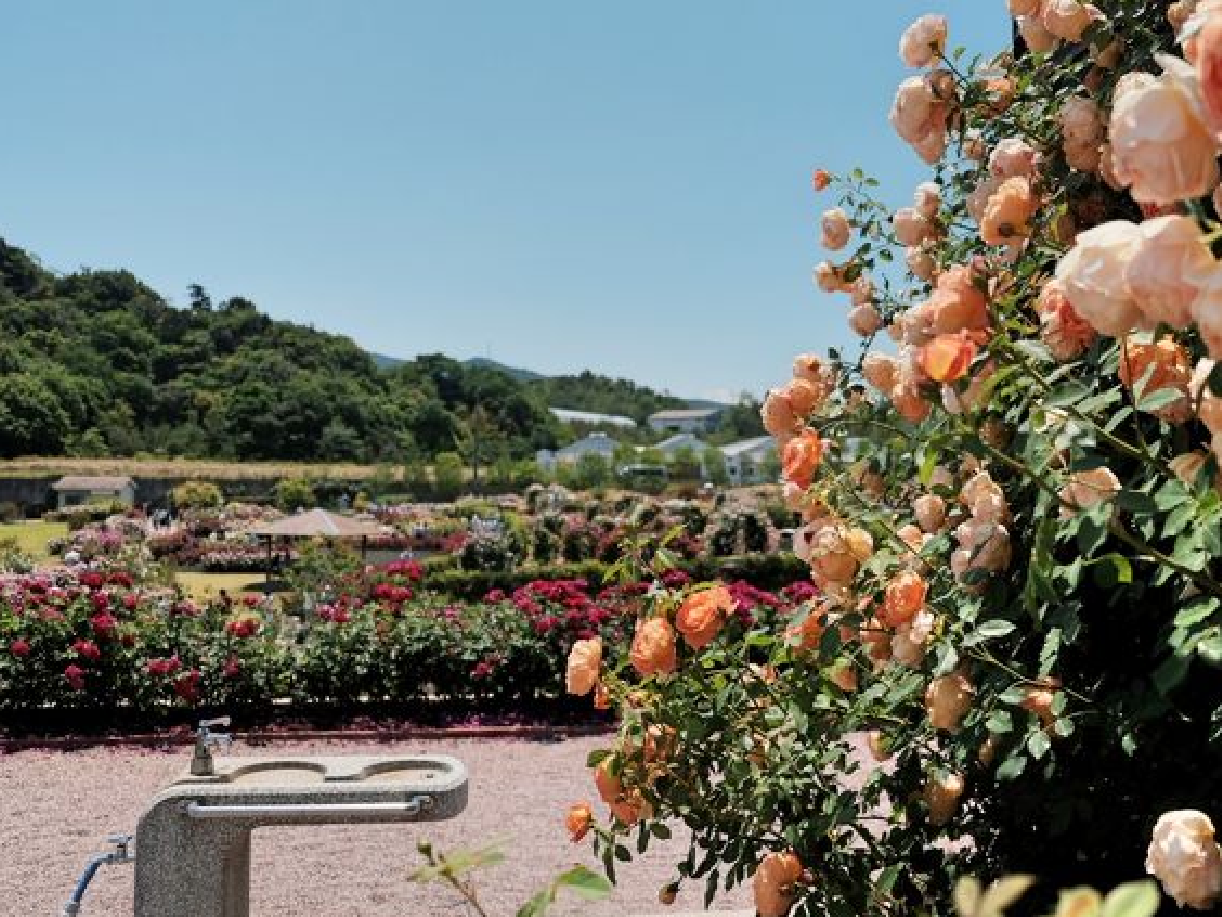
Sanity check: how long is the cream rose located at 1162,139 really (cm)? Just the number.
9.3
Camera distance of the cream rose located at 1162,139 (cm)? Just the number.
95.3
